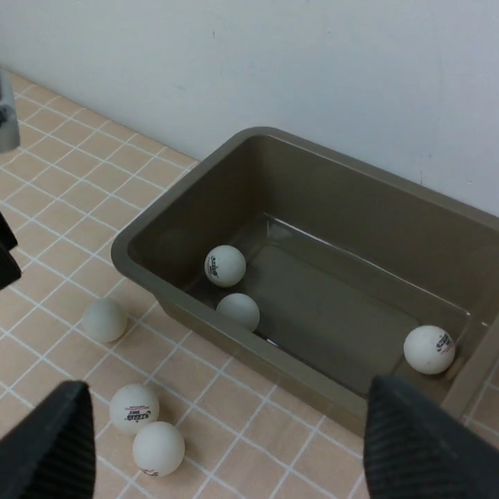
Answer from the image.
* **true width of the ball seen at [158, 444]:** 4 cm
